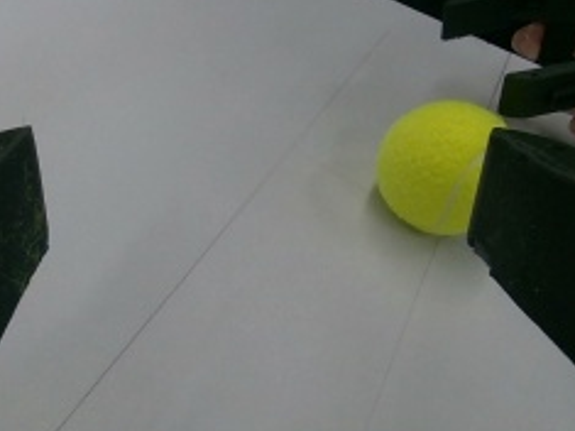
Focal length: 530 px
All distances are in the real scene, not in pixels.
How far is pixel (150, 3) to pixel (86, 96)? Approximately 11.8 cm.
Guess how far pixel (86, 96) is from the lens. Approximately 27.8 cm.
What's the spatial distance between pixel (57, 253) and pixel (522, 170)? Approximately 18.0 cm.
